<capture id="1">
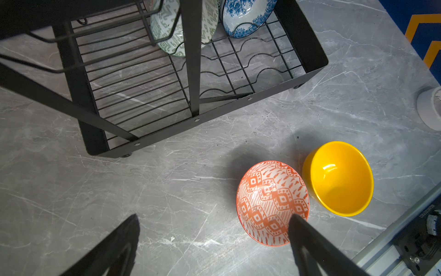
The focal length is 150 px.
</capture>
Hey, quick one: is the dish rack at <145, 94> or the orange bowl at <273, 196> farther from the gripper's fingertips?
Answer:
dish rack
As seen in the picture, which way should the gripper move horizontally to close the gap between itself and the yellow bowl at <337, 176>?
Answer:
right
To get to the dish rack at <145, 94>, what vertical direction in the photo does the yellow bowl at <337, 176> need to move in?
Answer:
up
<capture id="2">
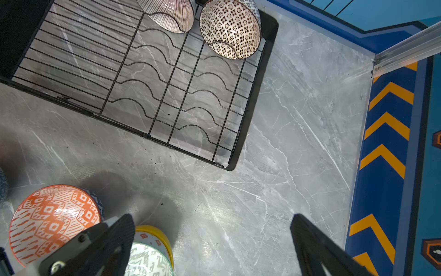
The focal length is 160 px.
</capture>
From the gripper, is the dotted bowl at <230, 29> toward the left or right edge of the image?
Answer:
right
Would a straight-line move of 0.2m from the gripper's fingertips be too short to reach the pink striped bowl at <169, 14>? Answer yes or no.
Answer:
Yes.
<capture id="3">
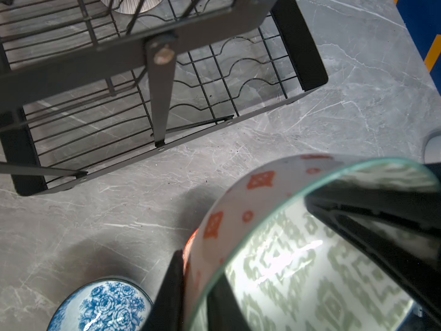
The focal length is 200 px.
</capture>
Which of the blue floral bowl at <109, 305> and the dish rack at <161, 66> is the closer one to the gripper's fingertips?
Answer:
dish rack
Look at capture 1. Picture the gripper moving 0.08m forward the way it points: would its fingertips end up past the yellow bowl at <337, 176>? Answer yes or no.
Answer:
No.
